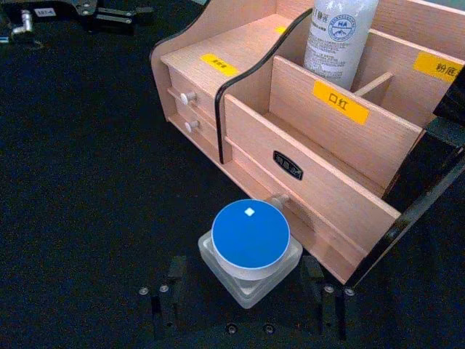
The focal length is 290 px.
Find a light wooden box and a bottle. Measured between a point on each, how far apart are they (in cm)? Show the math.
Light wooden box: at (256, 116), depth ~ 22.3 cm
Bottle: at (341, 22), depth ~ 19.9 cm
Gap in the image plane ~ 8.5 cm
Depth gap = 22.3 - 19.9 = 2.4 cm
Straight-line distance = sqrt(gap in the image plane**2 + depth gap**2) = sqrt(8.5**2 + 2.4**2) = 8.8 cm
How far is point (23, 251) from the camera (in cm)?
25.3
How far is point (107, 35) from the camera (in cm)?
53.9
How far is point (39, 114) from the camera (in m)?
0.383
